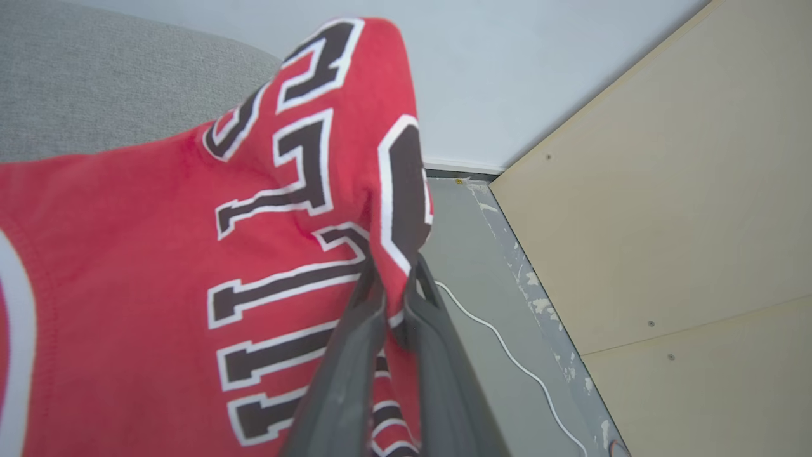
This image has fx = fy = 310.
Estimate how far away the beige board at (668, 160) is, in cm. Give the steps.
Physical size ≈ 56.2 cm
Endpoints: (642, 60), (711, 322)
Size in the image = sqrt((711 - 642)^2 + (322 - 60)^2) = 271 px
Depth = focal length * physical size / size in the image = 310 * 56.2 / 271 = 64.3 cm
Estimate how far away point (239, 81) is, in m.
0.257
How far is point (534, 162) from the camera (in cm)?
85.3
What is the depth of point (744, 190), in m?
0.546
